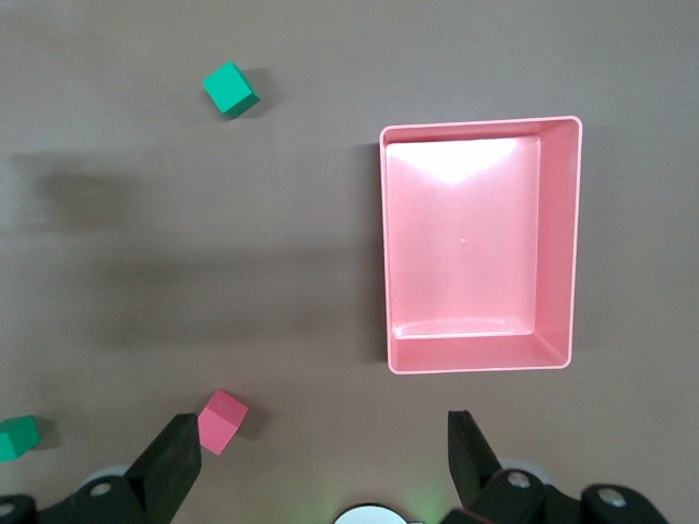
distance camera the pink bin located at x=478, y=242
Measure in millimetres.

about 627 mm

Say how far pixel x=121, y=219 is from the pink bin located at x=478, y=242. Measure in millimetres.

about 544 mm

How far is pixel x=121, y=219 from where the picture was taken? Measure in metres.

about 0.647 m

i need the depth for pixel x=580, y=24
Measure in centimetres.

about 56.1 cm

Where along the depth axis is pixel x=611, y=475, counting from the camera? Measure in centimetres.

about 69.3 cm

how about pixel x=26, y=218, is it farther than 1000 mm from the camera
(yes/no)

no

